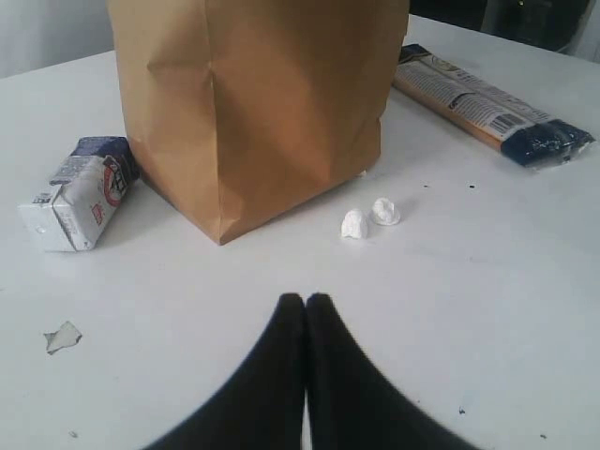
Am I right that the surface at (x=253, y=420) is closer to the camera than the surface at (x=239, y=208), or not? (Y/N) Y.
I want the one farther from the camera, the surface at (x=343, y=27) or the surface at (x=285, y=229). The surface at (x=285, y=229).
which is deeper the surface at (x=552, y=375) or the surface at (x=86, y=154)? The surface at (x=86, y=154).
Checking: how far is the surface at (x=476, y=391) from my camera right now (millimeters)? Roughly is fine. 270 mm.
